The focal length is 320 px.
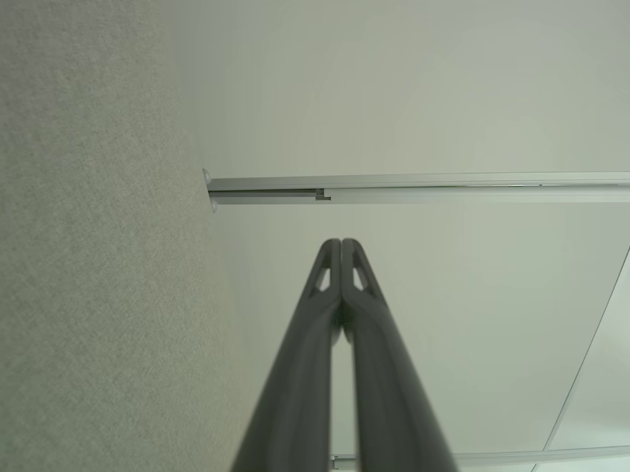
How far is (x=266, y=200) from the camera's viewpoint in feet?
2.469

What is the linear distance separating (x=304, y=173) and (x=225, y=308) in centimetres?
36.4

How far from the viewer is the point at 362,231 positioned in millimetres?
755

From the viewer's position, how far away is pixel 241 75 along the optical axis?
2.039ft

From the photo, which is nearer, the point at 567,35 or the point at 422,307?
the point at 567,35

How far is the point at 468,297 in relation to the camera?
803mm

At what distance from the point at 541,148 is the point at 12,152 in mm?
784

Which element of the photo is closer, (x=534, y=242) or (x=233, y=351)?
(x=233, y=351)

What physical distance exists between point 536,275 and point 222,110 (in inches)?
32.26

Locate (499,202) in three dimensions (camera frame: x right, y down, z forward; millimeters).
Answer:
(413, -76, 681)

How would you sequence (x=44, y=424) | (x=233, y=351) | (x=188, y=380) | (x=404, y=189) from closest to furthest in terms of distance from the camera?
(x=44, y=424) < (x=188, y=380) < (x=233, y=351) < (x=404, y=189)

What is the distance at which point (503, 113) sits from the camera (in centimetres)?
60.0

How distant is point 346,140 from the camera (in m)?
0.665

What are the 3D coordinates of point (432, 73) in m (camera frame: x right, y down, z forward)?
(0.223, -0.312, 0.585)

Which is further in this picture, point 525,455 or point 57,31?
point 525,455

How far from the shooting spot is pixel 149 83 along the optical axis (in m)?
0.288

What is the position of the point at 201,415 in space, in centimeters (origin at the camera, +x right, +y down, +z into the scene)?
(-11.9, 19.0, 35.6)

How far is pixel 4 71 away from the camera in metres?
0.159

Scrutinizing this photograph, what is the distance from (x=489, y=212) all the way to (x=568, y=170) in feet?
0.602

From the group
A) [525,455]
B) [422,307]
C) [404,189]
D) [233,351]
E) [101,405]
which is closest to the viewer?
[101,405]

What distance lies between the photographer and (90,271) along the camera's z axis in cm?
21.2

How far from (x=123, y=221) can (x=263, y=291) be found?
64.6cm

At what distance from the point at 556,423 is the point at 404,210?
0.945 metres
